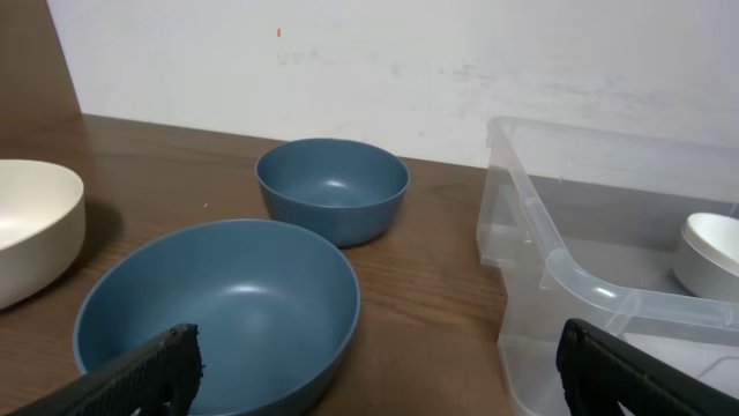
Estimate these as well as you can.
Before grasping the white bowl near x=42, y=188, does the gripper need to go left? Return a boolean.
True
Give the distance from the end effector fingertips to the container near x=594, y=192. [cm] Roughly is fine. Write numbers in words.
Forty-one centimetres.
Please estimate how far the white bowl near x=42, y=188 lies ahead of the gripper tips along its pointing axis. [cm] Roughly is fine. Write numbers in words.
Twenty-five centimetres.
